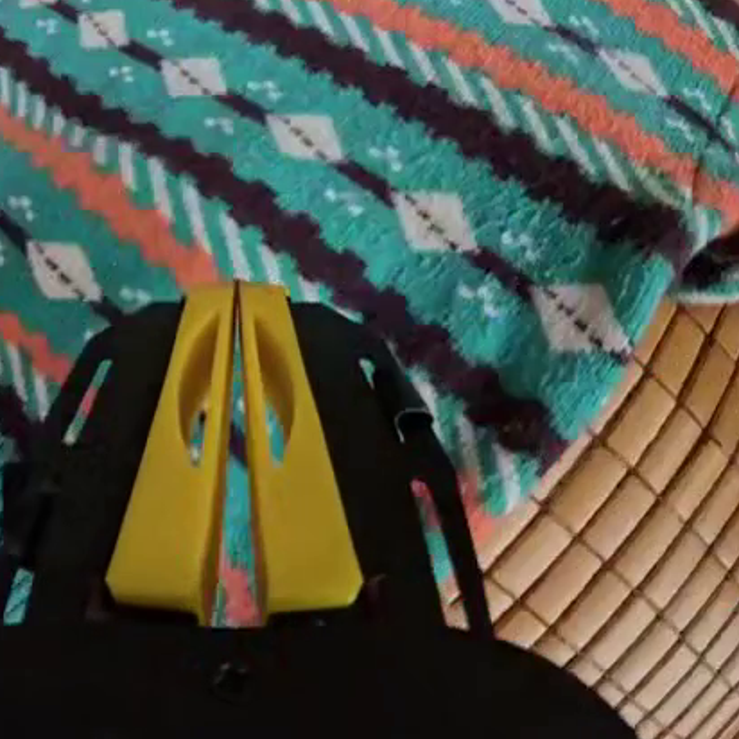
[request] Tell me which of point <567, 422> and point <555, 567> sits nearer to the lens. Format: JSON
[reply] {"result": "point <567, 422>"}
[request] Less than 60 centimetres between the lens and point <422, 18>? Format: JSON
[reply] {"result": true}
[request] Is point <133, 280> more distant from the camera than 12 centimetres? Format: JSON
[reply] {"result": true}
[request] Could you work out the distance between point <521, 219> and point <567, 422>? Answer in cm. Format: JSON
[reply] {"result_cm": 10.4}
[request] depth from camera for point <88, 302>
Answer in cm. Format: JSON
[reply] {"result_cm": 24.3}
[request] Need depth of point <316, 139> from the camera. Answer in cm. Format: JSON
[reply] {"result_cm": 26.3}
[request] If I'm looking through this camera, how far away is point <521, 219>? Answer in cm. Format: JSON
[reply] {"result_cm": 25.6}
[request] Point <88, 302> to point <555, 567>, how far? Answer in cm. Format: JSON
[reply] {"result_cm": 30.5}
